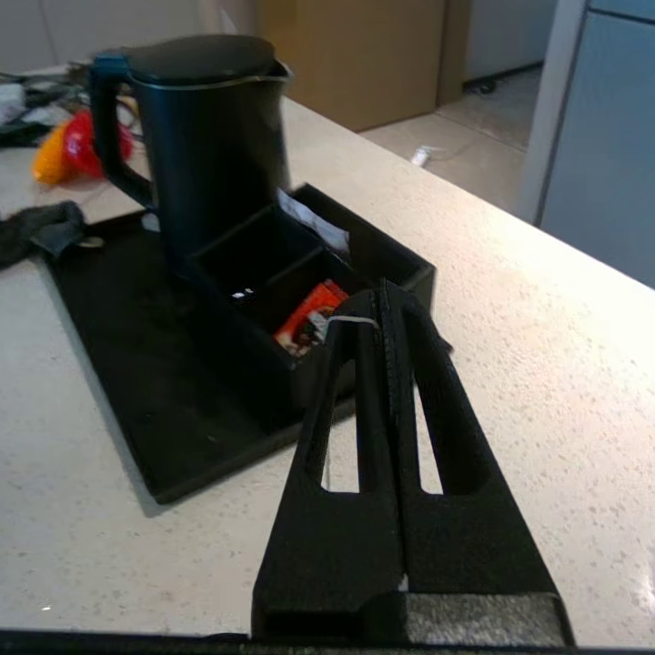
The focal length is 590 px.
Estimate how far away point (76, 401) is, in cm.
44.6
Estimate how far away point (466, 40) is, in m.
2.651
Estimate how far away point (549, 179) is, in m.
1.651
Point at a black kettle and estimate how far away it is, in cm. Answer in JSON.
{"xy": [205, 80], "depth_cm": 43.4}
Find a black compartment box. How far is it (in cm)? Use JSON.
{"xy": [245, 317], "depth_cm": 41.3}
